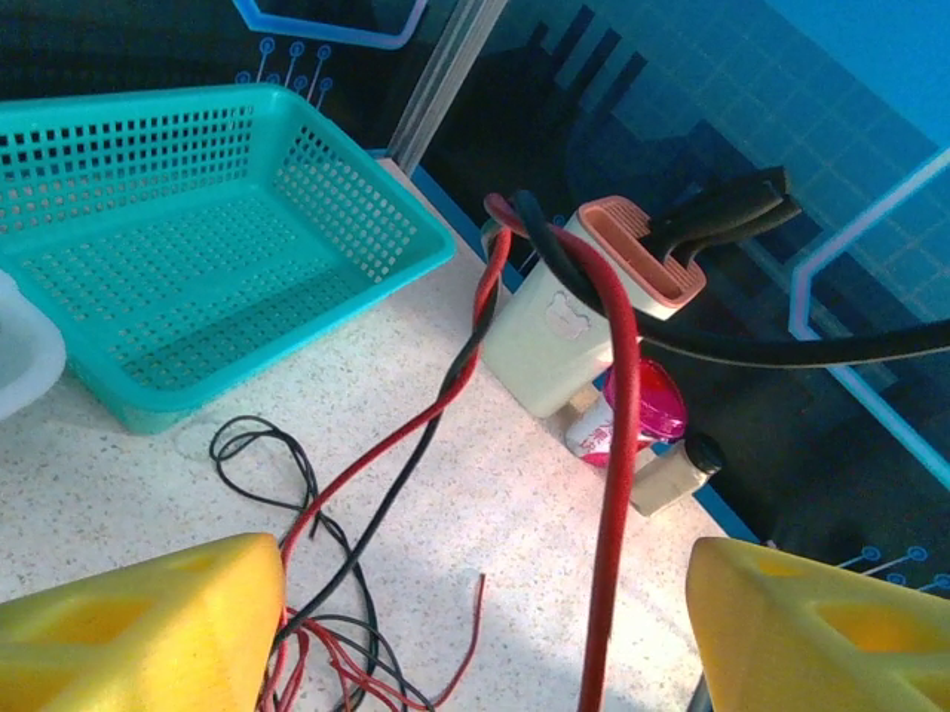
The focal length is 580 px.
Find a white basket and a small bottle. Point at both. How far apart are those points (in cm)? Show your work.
White basket: pixel (31, 341), depth ≈ 30.3 cm
Small bottle: pixel (685, 467), depth ≈ 57.9 cm
Gap across the image ≈ 46.2 cm
Depth gap = 57.9 − 30.3 = 27.6 cm
Total distance = √(gap across the image² + depth gap²) = √(46.2² + 27.6²) = 53.8 cm
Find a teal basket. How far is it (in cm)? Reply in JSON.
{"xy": [193, 230], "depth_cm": 54.8}
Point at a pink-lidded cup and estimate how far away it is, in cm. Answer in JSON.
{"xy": [588, 438], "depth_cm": 61.1}
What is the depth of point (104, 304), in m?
0.453
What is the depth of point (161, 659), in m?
0.062
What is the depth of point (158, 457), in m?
0.407
